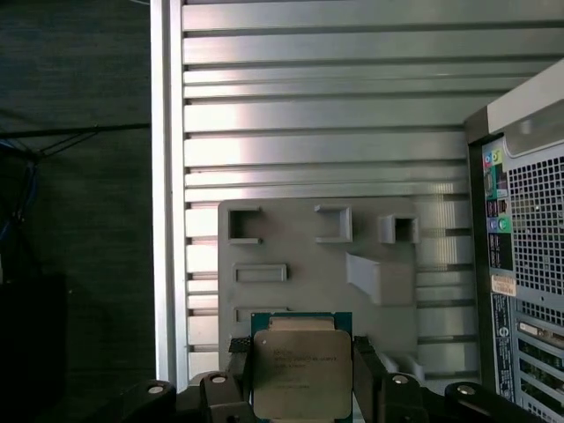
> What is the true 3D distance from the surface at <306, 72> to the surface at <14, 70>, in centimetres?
~138.5 centimetres
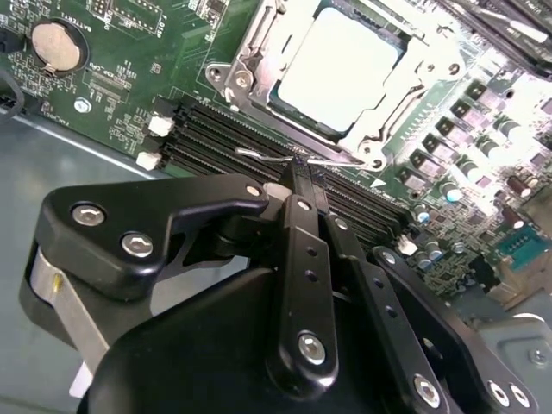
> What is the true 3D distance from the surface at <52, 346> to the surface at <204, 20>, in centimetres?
~25.6 centimetres
